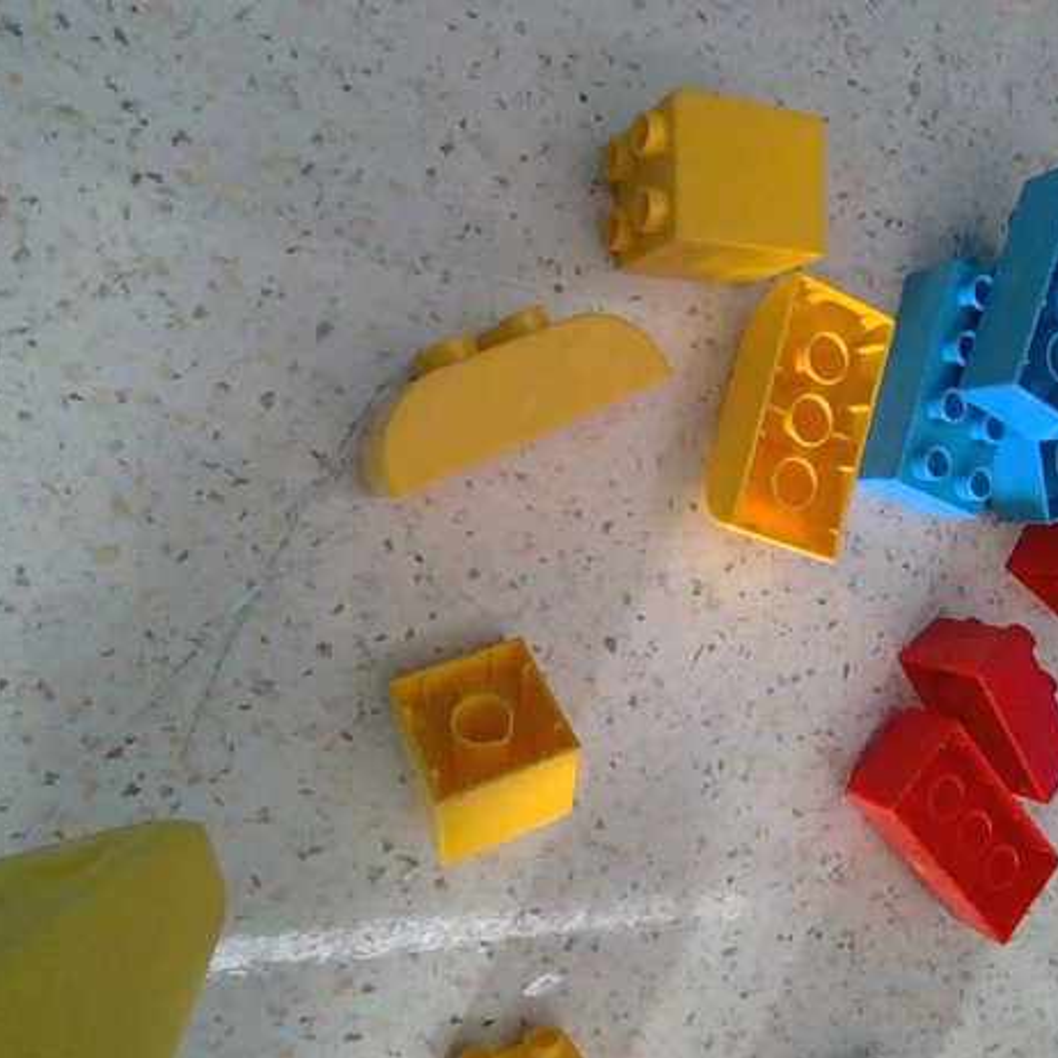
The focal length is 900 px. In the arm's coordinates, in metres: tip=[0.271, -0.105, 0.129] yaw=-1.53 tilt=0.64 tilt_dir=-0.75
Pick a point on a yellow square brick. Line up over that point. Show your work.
Yellow square brick: at (486, 745)
Spot straight below the gripper: (421, 691)
Offset right in the image ≈ 0.010 m
Offset up in the image ≈ -0.009 m
Image right, in the arm's axes = (cos(yaw), sin(yaw)) = (cos(-1.53), sin(-1.53)) = (0.041, -0.999)
Image up, in the arm's axes = (-sin(yaw), cos(yaw)) = (0.999, 0.041)
Move = offset right × image right + offset up × image up = 0.010 × (0.041, -0.999) + (-0.009) × (0.999, 0.041) = (-0.009, -0.010) m
New position = tip + move = (0.271, -0.105) + (-0.009, -0.010) = (0.262, -0.115) m
Distance to move = √((-0.009)² + (-0.010)²) = 0.013 m
Lined up before moving (within 0.02 m)? 0.013 < 0.02, so yes
